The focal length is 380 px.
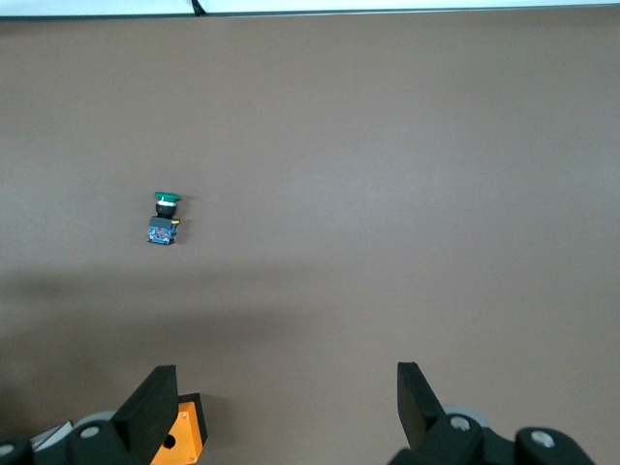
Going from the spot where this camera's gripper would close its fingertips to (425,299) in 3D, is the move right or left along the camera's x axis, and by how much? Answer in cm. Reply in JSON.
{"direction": "right", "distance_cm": 19.5}

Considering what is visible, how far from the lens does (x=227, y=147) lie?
592 mm

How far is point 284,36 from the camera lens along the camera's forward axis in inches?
23.13

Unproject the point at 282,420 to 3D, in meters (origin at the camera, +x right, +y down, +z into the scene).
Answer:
(-0.049, 0.306, 0.611)

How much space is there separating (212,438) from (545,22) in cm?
86.1

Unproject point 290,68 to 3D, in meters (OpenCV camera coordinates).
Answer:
(-0.035, -0.262, 0.590)

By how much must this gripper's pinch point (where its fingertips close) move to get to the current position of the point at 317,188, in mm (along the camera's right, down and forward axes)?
(19, -132, 434)

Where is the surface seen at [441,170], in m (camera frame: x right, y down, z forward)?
(0.207, -0.101, 0.601)

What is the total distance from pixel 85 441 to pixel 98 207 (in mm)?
574

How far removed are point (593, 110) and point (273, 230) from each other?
0.55m

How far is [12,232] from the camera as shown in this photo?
0.59 metres

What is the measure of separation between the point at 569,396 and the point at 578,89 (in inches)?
19.90

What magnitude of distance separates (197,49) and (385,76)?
0.982ft

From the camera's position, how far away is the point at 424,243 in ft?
1.98

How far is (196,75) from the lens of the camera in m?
0.59

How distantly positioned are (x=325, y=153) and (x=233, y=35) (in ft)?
0.77

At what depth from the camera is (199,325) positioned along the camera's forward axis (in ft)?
1.97

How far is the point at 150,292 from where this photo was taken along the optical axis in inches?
23.55

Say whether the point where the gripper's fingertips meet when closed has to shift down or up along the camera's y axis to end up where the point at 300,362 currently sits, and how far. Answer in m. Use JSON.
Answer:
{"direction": "down", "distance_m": 0.149}

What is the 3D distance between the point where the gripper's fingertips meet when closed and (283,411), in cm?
50.4

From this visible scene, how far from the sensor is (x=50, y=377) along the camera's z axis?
0.60 meters

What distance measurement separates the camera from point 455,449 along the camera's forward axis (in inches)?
3.68
